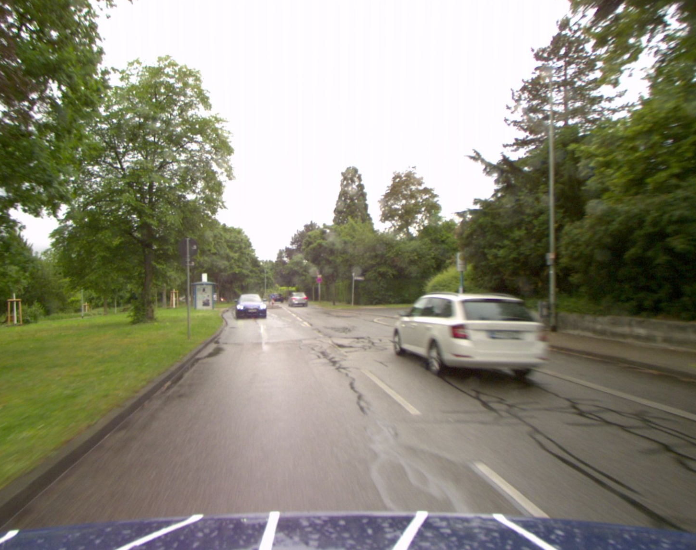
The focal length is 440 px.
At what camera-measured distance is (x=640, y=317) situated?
13.2 meters

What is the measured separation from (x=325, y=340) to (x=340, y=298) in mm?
37001

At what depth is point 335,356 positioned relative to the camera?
1081 centimetres

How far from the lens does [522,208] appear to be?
1850 cm

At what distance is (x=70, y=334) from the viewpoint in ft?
54.4

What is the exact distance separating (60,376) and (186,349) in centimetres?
347

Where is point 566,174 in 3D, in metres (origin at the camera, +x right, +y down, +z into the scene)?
(7.49, -3.51, 17.27)

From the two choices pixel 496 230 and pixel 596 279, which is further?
pixel 496 230

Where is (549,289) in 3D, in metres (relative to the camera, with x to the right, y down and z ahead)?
(7.32, 0.62, 18.05)

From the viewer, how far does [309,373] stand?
8.73 m

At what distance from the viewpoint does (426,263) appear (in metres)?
39.4

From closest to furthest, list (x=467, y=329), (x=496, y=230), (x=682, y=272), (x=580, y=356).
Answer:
(x=580, y=356) → (x=467, y=329) → (x=682, y=272) → (x=496, y=230)

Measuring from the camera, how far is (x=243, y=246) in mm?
60864

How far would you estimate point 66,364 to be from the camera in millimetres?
8235

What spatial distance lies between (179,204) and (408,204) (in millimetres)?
24734

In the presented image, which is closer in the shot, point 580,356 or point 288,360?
point 580,356

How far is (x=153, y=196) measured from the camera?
20282 mm

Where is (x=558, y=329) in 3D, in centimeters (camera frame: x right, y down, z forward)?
(254, 70, 596)

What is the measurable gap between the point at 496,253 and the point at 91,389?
14943 millimetres

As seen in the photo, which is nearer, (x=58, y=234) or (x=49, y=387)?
(x=49, y=387)

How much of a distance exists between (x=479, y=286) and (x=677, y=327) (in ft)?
36.8

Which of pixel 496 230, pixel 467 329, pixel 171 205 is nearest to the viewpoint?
pixel 467 329

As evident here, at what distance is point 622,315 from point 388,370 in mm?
8074
